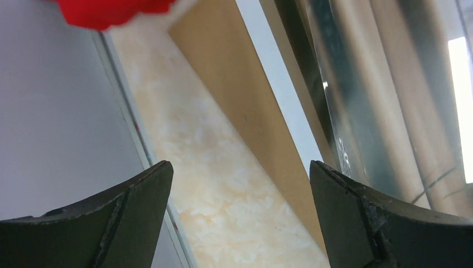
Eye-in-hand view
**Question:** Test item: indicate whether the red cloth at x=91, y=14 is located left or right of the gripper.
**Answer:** left

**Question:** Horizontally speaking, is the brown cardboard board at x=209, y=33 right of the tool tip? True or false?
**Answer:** False.

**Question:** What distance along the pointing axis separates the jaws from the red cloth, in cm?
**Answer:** 12.8

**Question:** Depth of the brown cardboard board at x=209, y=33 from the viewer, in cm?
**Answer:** 20.0

